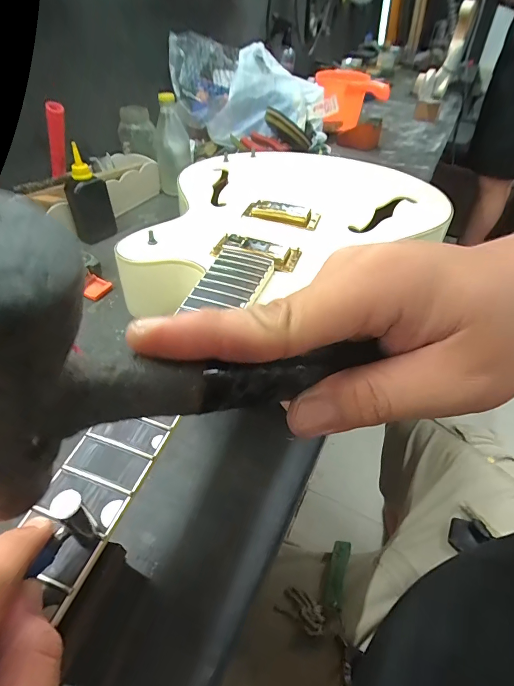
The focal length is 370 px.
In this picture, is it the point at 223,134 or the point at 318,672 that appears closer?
the point at 318,672

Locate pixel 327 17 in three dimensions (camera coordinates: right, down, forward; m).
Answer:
(0.261, -1.210, 1.385)

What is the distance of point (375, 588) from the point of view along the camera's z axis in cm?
42.5

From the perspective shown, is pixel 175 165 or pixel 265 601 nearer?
pixel 265 601

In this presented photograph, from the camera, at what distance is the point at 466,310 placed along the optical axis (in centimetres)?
12.8

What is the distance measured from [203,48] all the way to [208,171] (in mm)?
468

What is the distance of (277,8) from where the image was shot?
1043 mm

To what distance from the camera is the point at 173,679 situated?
0.781 ft

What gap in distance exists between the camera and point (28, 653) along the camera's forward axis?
0.139 meters

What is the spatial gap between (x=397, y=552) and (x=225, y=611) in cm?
27.1

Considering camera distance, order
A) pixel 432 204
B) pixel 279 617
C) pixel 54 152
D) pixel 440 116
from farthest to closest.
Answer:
1. pixel 440 116
2. pixel 54 152
3. pixel 432 204
4. pixel 279 617

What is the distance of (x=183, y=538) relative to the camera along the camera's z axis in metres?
0.297

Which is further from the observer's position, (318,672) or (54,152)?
(54,152)

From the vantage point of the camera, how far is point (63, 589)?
18.2 cm

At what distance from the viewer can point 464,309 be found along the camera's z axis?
0.128 metres

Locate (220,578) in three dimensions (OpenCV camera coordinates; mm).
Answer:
(-27, 178, 282)

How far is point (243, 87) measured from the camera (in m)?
0.854

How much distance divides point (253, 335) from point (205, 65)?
0.974 metres

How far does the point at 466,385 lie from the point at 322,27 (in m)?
1.825

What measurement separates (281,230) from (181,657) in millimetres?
414

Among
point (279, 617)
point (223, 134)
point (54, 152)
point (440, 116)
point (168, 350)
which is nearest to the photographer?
point (168, 350)

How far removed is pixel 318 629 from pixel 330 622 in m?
0.016

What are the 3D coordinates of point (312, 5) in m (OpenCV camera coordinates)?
(0.207, -1.265, 1.398)
